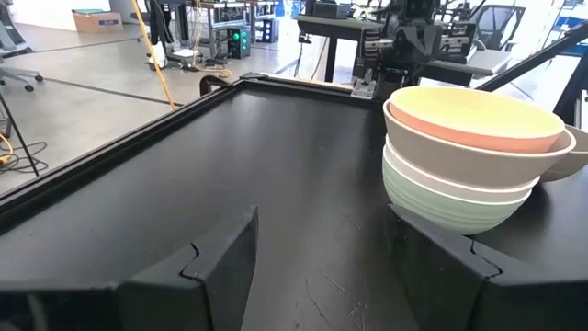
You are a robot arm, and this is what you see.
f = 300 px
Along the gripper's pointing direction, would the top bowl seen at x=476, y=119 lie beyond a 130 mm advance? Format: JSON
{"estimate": true}

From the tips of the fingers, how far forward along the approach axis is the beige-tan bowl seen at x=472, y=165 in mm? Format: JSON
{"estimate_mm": 137}

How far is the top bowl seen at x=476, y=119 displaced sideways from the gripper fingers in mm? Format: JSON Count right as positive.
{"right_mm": 190}

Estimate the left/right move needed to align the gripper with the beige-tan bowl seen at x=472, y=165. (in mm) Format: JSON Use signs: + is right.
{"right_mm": 137}

